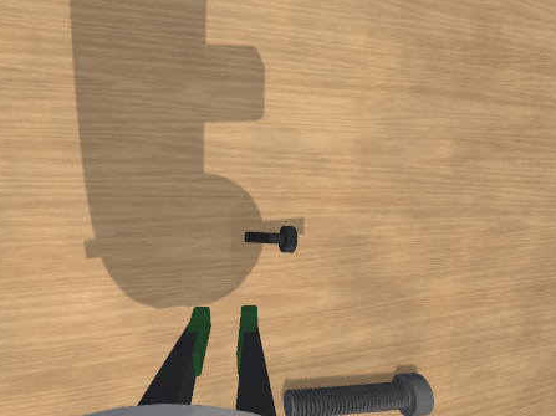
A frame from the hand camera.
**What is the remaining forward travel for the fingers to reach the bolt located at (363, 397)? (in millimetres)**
~83 millimetres

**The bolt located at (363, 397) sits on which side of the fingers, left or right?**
Right

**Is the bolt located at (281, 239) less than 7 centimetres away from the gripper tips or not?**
No

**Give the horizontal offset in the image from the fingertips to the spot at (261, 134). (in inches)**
Right: 0.5 inches

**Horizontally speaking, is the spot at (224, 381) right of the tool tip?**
No

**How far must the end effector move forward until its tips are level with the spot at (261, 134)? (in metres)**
~0.133 metres

